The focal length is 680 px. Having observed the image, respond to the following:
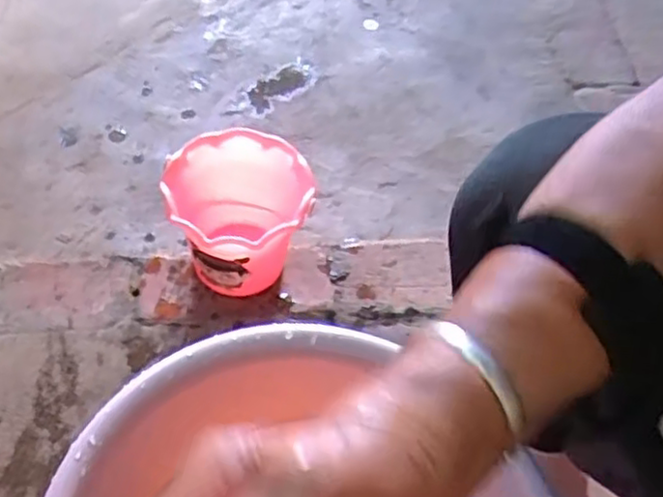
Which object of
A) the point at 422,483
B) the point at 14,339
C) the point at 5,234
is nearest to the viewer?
the point at 422,483

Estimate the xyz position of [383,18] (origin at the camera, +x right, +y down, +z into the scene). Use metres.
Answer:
(0.084, -0.398, 1.234)

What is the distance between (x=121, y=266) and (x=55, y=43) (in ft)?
1.640

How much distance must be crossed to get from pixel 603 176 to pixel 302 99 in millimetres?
845

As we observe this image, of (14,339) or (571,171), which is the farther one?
(14,339)

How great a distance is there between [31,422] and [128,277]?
0.704ft

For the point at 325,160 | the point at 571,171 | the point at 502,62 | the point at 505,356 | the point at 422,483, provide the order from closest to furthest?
the point at 422,483 < the point at 505,356 < the point at 571,171 < the point at 325,160 < the point at 502,62

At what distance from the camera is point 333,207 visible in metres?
0.952

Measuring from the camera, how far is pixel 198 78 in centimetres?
109.5

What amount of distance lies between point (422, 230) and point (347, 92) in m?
0.294

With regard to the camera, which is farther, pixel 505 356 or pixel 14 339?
pixel 14 339

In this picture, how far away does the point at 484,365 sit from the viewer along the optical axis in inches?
9.98

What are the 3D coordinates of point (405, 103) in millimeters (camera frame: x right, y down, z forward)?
(110, -224, 1105)

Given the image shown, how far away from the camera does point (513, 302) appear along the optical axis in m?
0.262

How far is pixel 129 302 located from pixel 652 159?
66.0 cm

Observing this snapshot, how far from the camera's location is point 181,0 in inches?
48.12

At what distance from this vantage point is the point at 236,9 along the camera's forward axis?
1.226m

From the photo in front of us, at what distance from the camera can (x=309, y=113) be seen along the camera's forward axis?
3.543 ft

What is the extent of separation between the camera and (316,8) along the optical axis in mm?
1227

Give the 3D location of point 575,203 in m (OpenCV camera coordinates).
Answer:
(0.095, -0.017, 0.287)

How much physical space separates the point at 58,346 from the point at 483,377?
2.112 ft

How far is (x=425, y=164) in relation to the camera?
3.361ft

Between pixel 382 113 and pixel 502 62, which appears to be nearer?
pixel 382 113
